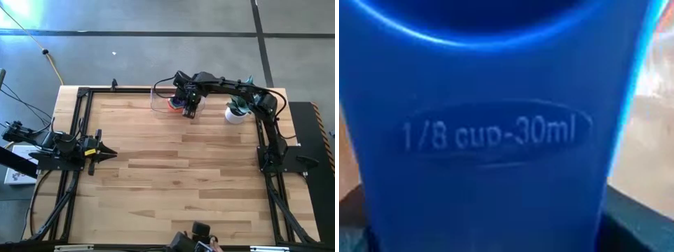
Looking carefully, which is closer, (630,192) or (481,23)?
(481,23)

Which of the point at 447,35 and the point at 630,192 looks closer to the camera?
the point at 447,35

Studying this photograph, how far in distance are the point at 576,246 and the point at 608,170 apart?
1.4 centimetres

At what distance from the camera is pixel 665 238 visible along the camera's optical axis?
8.0 centimetres

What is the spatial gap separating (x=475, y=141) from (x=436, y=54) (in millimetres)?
14

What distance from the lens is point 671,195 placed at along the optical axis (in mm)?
180

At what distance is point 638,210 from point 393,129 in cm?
4.3

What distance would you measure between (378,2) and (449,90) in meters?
0.015

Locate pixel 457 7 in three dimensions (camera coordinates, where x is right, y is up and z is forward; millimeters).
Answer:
(-7, 17, 75)

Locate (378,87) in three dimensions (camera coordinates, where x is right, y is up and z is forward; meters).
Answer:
(-0.017, 0.005, 0.070)

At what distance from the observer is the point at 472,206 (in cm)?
8.0

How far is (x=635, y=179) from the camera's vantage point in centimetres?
17.5

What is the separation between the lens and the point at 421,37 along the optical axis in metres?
0.069

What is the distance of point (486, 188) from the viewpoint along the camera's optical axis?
0.259 feet

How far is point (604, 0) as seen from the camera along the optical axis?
0.073 metres

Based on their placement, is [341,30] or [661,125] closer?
[341,30]

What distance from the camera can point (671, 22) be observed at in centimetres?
16.4

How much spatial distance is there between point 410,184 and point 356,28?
0.024 meters

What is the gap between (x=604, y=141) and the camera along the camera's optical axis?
8.0cm

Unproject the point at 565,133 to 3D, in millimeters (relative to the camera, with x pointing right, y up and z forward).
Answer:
(8, -1, 78)
